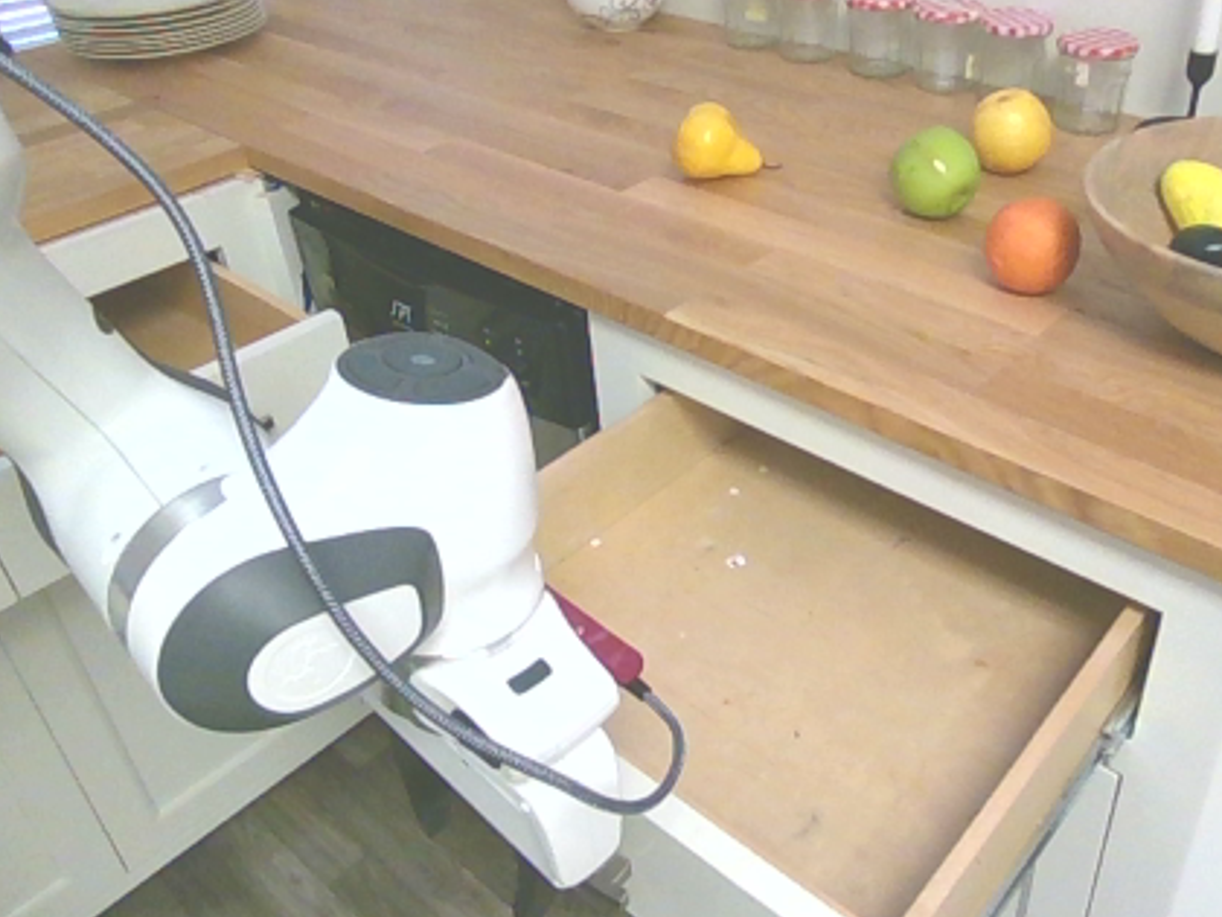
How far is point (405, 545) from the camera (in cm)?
44.6
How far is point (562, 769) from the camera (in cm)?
51.5
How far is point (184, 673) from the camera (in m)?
0.41
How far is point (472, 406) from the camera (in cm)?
46.0
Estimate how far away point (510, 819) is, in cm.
54.6
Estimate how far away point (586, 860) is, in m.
0.53
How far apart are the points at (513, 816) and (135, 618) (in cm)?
20.8
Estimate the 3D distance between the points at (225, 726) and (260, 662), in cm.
3.4
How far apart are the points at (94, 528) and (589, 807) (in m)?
0.24
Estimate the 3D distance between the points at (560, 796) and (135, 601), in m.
0.20
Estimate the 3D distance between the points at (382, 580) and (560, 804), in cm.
14.8
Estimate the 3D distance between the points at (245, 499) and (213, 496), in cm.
1.5
